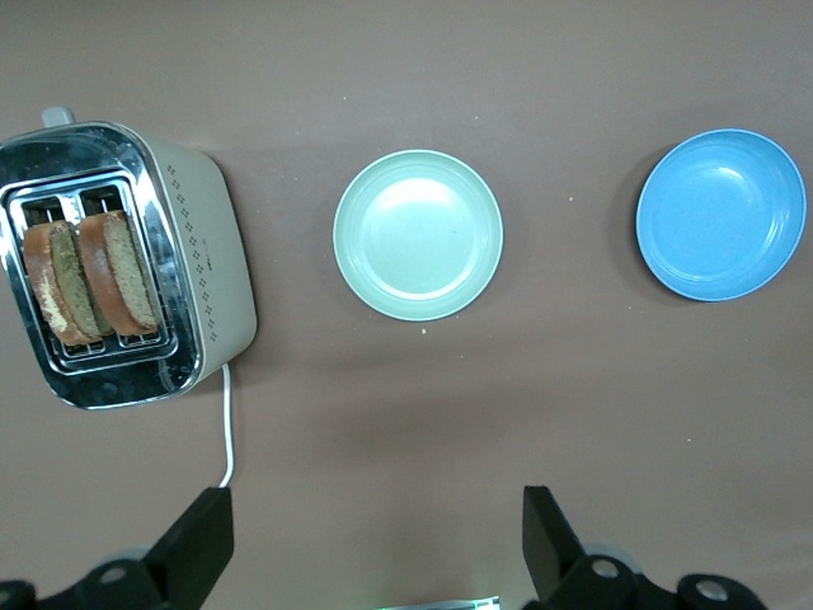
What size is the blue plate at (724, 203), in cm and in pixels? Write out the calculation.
Real size: about 19.6 cm
Edges: (658, 277), (784, 151)
Size in the image = sqrt((784 - 658)^2 + (277 - 151)^2) = 178 px
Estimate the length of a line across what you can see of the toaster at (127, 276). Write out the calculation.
Real size: about 24.4 cm
Edges: (87, 122), (160, 398)
Size in the image = sqrt((160 - 87)^2 + (398 - 122)^2) = 285 px
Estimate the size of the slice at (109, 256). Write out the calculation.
Real size: about 10.0 cm
Edges: (97, 215), (132, 334)
Size in the image = sqrt((132 - 97)^2 + (334 - 215)^2) = 124 px
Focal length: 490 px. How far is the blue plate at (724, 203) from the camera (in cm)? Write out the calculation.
Depth = focal length * real size / size in the image = 490 * 19.6 / 178 = 54.0 cm
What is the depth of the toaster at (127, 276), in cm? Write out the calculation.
Depth = focal length * real size / size in the image = 490 * 24.4 / 285 = 42.0 cm
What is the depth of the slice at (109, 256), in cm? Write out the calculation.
Depth = focal length * real size / size in the image = 490 * 10.0 / 124 = 39.5 cm
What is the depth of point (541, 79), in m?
0.568
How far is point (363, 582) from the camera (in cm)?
68.3
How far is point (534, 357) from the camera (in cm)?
62.6
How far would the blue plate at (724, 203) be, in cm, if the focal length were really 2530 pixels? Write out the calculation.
Depth = focal length * real size / size in the image = 2530 * 19.6 / 178 = 278.6 cm
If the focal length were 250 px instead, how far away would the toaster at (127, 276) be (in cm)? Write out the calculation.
Depth = focal length * real size / size in the image = 250 * 24.4 / 285 = 21.4 cm
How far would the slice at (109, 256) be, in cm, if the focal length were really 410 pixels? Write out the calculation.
Depth = focal length * real size / size in the image = 410 * 10.0 / 124 = 33.1 cm
